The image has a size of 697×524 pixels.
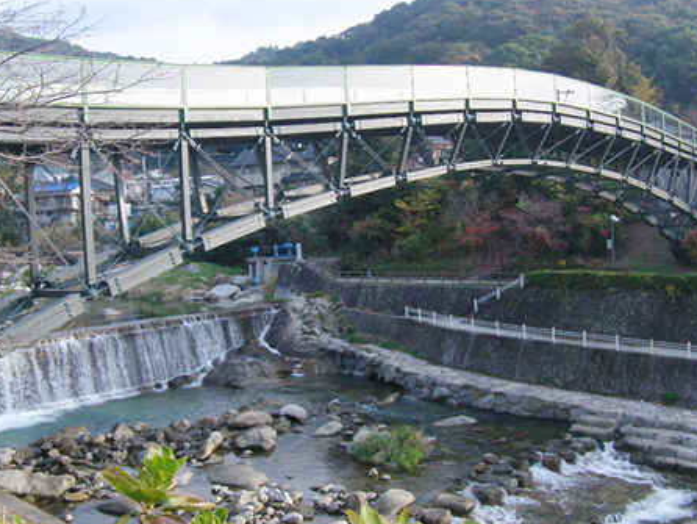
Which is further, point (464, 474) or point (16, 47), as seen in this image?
point (464, 474)

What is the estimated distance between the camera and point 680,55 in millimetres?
46578

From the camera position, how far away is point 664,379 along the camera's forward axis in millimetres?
16127

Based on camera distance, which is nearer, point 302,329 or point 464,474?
point 464,474

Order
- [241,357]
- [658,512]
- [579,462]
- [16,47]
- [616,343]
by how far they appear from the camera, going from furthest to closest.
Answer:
[241,357] > [616,343] > [579,462] > [658,512] > [16,47]

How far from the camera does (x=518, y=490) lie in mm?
12071

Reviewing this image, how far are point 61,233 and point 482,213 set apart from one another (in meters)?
16.5

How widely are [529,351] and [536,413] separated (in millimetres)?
2778

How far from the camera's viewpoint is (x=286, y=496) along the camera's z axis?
1182 centimetres

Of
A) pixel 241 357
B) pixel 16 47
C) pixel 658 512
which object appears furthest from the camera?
pixel 241 357

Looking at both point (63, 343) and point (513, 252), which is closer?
point (63, 343)

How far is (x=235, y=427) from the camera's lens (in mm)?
16021

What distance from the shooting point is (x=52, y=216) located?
2219 cm

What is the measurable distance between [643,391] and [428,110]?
869 centimetres

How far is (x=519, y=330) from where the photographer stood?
2006cm

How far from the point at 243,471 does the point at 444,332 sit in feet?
35.1

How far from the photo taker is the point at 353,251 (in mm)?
34006

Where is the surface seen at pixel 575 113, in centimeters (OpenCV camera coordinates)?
(701, -459, 2063)

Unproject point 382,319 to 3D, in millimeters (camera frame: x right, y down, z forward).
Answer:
(1247, 2155, 25012)

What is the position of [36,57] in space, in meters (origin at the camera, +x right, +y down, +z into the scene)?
(-4.49, -2.95, 9.46)

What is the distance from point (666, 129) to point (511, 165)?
8581mm

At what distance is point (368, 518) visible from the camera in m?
2.24

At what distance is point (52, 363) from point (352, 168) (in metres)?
19.1
